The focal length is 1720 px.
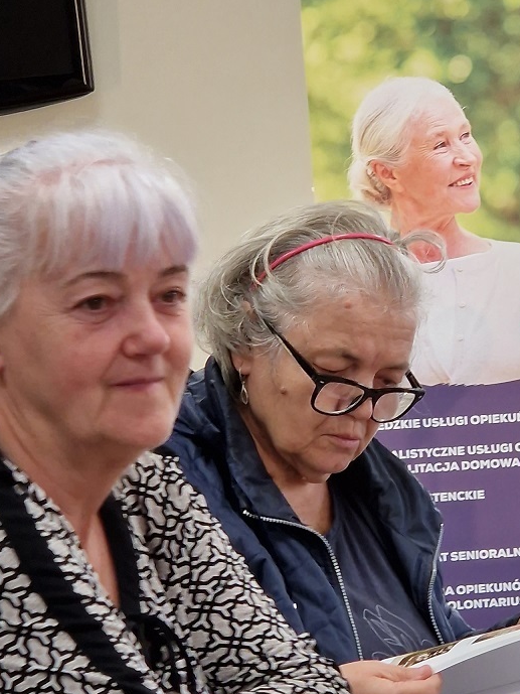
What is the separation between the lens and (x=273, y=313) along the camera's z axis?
239cm

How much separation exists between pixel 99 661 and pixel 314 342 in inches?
41.1

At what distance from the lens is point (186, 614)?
1.71m

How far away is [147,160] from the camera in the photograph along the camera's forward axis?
5.25ft

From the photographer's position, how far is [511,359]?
4.40 metres

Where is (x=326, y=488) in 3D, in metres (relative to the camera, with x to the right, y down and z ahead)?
(0.10, 0.20, 2.49)

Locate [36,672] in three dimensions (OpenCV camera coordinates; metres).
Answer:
(-0.18, 0.26, 1.36)

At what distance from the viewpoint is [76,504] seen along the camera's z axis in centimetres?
163

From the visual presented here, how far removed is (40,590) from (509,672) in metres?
0.72

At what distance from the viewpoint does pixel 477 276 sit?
442 centimetres

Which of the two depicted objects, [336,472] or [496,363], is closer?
[336,472]

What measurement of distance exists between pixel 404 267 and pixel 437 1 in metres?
2.18

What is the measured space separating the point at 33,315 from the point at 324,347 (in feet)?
2.84

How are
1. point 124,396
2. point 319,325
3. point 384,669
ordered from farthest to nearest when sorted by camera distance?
1. point 319,325
2. point 384,669
3. point 124,396

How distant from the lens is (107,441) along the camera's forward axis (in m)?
1.57

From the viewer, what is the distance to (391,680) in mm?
1851

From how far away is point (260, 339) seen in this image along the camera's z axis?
2.40 meters

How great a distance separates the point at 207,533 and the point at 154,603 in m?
0.12

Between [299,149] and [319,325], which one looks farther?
[299,149]

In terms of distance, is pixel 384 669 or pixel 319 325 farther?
pixel 319 325

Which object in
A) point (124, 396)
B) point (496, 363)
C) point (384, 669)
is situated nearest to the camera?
point (124, 396)

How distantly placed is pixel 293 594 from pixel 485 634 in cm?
29

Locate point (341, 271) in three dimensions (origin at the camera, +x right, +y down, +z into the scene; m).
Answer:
(0.11, -0.10, 2.39)
